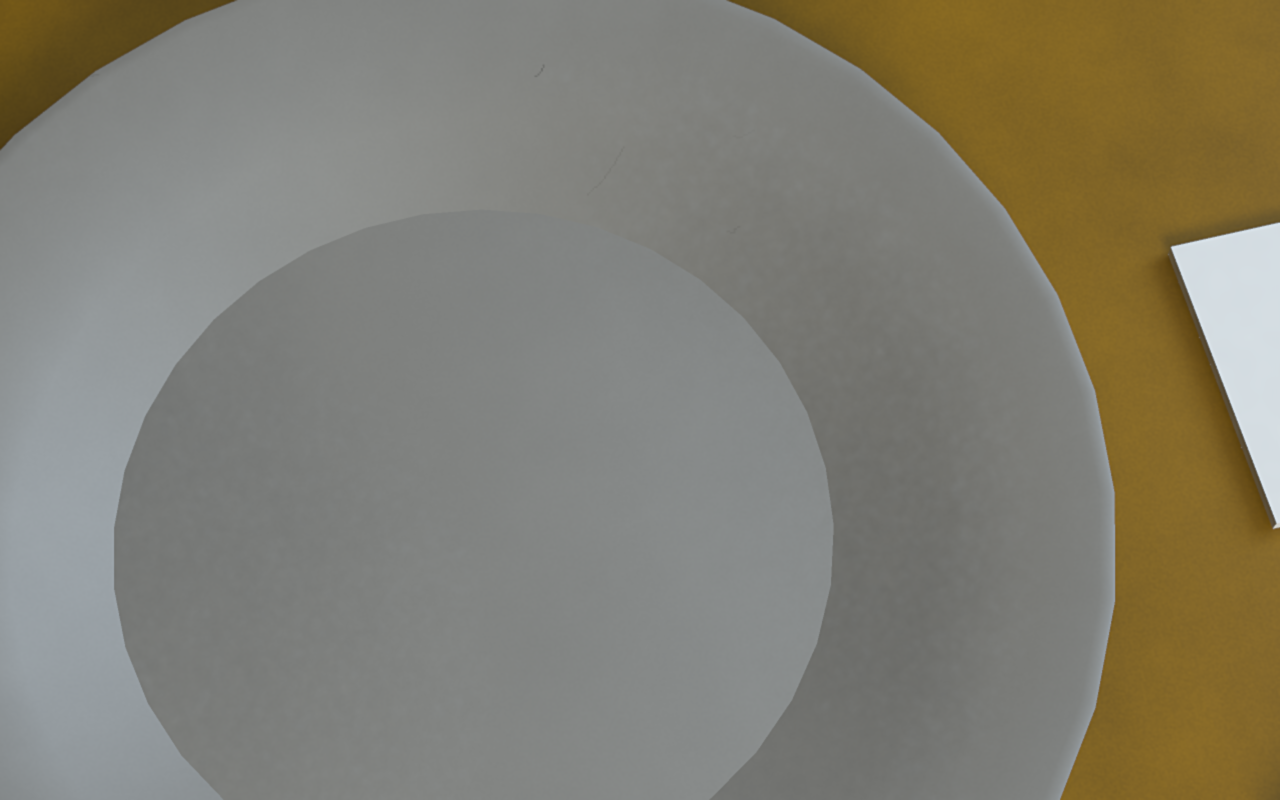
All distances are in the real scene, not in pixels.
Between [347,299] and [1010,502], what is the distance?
14.5 cm

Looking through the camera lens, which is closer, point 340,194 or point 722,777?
point 722,777

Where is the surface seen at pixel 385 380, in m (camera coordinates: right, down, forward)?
(-0.053, -0.004, 0.469)

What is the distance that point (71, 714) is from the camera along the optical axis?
1.430 ft

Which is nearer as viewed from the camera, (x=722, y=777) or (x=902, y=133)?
(x=722, y=777)

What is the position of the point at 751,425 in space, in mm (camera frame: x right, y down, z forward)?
(23, 5, 466)

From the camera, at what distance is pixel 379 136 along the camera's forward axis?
0.49 m

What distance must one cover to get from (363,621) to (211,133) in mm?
112

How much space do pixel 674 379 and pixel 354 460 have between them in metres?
0.07

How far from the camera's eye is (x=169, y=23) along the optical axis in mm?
508

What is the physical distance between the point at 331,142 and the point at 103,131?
0.157 feet

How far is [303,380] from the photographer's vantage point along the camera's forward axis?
18.47 inches

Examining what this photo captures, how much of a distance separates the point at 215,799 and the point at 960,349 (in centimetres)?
17.4

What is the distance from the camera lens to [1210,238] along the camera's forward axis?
1.592 feet

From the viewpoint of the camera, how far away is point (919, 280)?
1.534ft

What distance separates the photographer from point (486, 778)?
0.44 meters

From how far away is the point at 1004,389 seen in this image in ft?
1.50

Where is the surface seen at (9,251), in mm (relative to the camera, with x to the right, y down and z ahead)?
(-130, -31, 466)

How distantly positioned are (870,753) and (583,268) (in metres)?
0.12

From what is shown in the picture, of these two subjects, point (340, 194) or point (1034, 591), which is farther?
point (340, 194)

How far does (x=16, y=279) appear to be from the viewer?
0.47 meters
